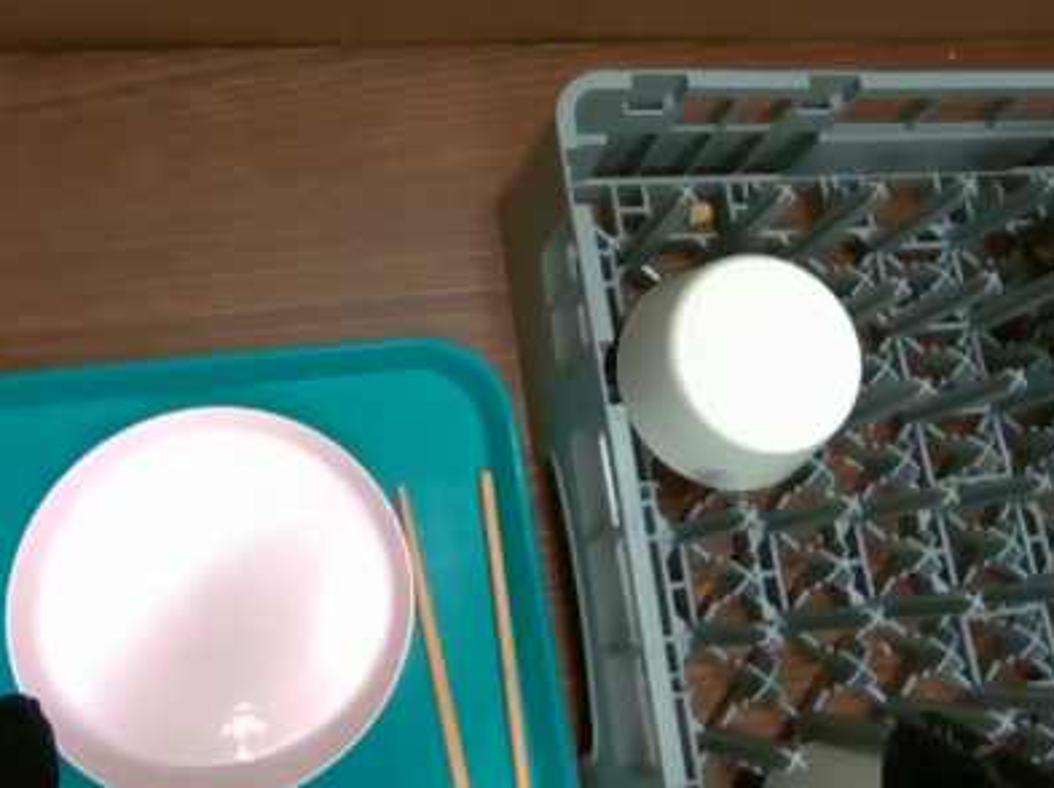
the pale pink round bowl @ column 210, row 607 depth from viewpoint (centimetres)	42.6
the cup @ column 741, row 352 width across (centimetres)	11.4
